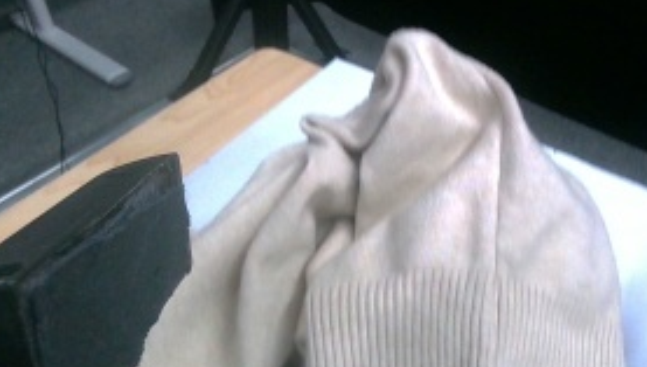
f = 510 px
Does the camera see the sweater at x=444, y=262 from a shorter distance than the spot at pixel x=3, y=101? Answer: Yes
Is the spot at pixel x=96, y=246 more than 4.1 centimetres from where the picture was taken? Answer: Yes
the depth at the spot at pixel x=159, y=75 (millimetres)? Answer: 1536 millimetres
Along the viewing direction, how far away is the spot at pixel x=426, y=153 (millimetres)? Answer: 255 millimetres
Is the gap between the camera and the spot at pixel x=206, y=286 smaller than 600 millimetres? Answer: Yes
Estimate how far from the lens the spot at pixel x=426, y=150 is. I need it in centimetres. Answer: 25.5 centimetres
